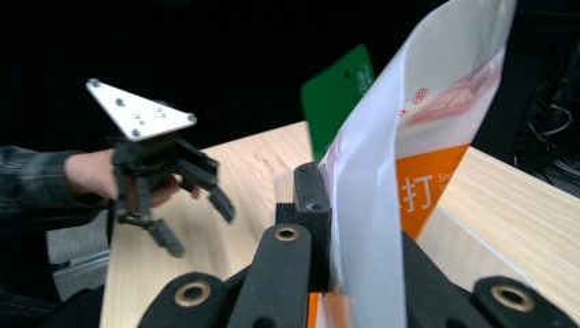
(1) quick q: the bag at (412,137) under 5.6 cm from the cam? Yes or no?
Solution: No
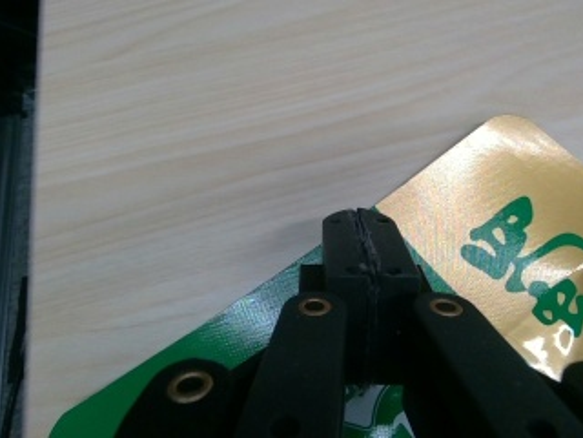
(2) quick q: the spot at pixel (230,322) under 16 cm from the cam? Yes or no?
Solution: Yes
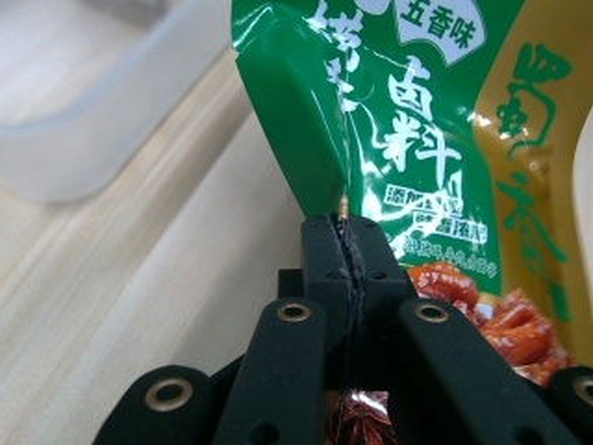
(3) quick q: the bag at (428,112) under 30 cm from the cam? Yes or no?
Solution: Yes
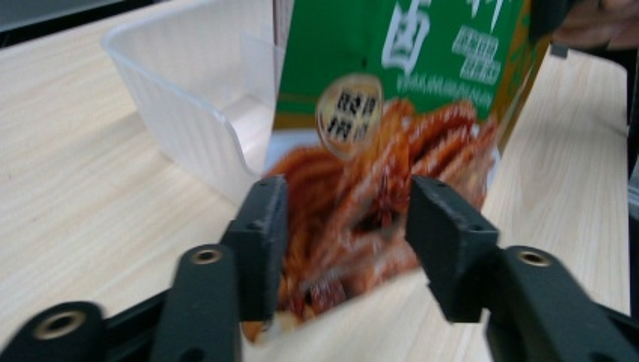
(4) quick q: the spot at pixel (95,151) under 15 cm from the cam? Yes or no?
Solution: No
